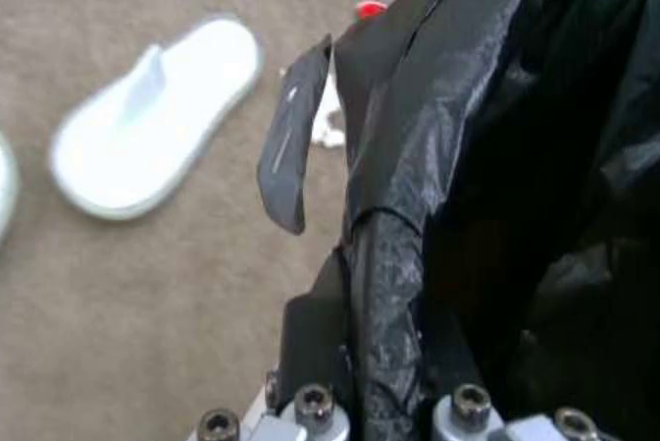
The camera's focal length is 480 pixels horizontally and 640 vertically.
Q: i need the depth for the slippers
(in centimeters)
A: 45.8
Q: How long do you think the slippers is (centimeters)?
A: 26.1
